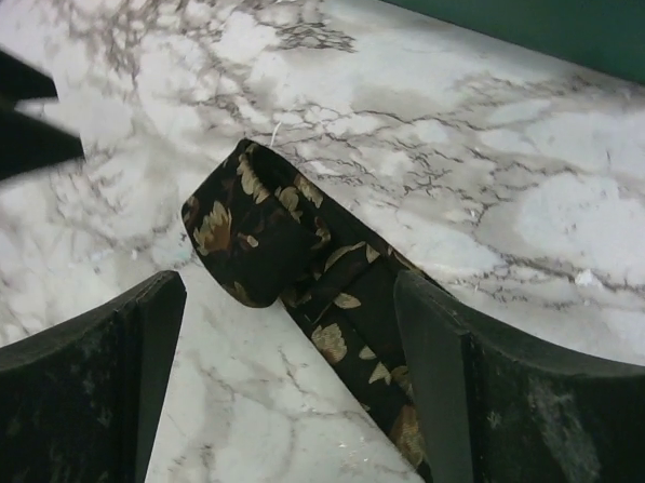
Operator: Would pulling the green tray at <578, 13> to the right bring it closer to the centre of the photo?
Robot: No.
Operator: Is a left pan the correct fix for the green tray at <578, 13> being off-centre?
Robot: No.
